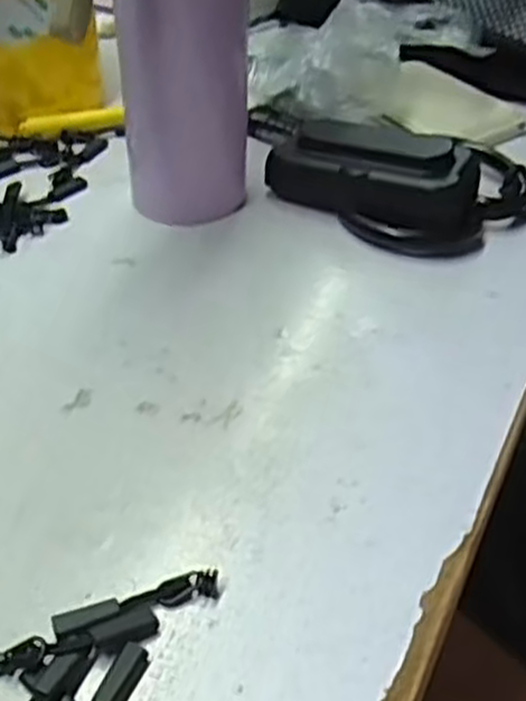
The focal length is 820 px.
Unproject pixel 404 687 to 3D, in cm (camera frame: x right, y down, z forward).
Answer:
(4.5, 10.8, 25.8)

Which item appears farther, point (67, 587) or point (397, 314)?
point (397, 314)

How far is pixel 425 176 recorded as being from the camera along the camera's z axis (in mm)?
421

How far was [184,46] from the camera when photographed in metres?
0.407

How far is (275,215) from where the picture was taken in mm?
459

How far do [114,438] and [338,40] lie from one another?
0.282m

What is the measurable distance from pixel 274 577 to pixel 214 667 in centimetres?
4.1

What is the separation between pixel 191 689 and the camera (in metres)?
0.254

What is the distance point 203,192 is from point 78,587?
0.241 metres

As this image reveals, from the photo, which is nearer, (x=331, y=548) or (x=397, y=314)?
(x=331, y=548)

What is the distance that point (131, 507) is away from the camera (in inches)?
12.11

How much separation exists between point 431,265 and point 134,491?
0.200m

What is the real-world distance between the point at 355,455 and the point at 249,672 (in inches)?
4.06

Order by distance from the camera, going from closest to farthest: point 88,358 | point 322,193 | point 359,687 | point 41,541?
1. point 359,687
2. point 41,541
3. point 88,358
4. point 322,193

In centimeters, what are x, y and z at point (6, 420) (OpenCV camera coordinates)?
(-11.0, 3.0, 33.9)

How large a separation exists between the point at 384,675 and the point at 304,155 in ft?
0.911

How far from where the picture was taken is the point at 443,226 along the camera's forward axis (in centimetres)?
42.1

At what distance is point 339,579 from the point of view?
0.286 meters

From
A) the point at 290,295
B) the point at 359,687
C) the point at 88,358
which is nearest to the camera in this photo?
the point at 359,687

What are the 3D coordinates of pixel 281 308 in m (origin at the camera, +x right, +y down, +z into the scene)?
(0.008, -0.019, 0.393)

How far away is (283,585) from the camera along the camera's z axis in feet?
0.931

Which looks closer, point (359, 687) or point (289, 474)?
point (359, 687)

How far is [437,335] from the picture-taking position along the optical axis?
0.386 metres
